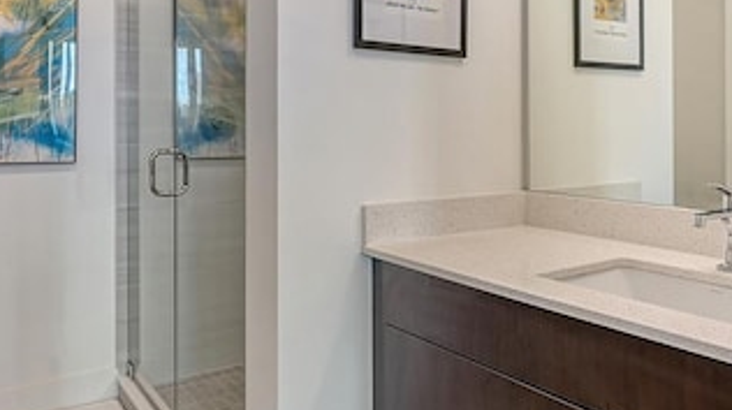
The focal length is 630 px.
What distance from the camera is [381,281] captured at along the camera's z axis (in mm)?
1684

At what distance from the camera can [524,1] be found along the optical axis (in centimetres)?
194

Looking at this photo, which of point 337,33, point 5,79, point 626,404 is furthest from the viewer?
point 5,79

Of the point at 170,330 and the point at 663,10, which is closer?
the point at 663,10

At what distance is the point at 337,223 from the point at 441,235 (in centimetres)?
34

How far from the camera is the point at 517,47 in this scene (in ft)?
6.39

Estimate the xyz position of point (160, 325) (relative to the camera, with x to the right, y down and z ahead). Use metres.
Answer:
(-0.82, 0.47, 2.72)

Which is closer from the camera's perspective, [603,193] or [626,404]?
[626,404]

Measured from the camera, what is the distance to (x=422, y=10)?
1706 mm

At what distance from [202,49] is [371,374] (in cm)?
133

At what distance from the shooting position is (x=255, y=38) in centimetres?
163

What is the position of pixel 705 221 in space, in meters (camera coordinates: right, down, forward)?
(0.85, 0.04, 1.51)

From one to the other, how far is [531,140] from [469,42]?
0.38 meters

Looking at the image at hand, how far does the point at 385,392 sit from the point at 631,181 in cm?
89

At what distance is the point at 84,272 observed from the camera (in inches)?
114

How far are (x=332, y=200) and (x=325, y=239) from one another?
100mm

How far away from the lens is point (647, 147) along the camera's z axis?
170 cm

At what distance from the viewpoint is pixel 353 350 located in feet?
5.62

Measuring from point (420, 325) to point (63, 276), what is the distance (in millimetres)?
1910

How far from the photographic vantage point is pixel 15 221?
2710mm

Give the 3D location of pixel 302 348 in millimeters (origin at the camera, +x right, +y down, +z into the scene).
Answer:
(-149, 348, 1635)

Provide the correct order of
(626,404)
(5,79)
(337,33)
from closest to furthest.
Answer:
(626,404)
(337,33)
(5,79)

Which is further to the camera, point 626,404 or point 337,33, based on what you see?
point 337,33
